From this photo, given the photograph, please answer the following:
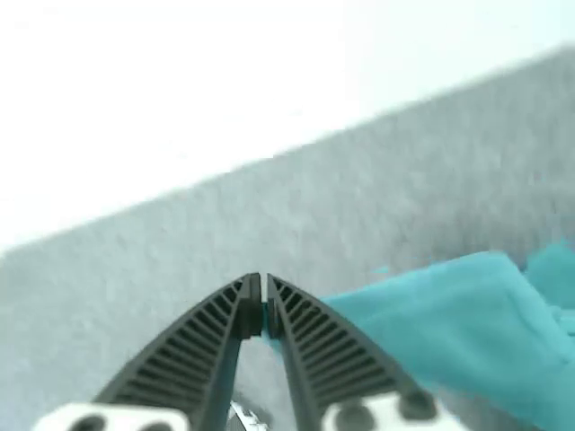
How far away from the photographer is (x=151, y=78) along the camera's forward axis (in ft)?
1.368

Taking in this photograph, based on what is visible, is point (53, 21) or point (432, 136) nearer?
point (53, 21)

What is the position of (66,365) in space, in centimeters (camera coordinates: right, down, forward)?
(-24.6, 16.8, 45.7)

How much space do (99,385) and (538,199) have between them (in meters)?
0.480

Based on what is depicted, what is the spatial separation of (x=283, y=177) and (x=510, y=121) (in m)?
0.254

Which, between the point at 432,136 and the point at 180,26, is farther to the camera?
the point at 432,136

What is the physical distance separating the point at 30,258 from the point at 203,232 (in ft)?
0.876

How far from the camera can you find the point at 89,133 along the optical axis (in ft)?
1.510

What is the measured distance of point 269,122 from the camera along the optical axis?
0.494m

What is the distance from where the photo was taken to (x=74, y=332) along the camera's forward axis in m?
0.477

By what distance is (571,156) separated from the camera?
0.394 metres

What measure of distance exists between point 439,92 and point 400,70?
5.7cm

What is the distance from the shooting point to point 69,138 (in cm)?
46.2

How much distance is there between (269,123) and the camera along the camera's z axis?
0.494m

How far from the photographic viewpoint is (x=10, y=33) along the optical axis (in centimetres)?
35.1

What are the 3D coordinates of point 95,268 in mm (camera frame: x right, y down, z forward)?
(-241, 66, 515)

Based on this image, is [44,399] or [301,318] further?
[44,399]
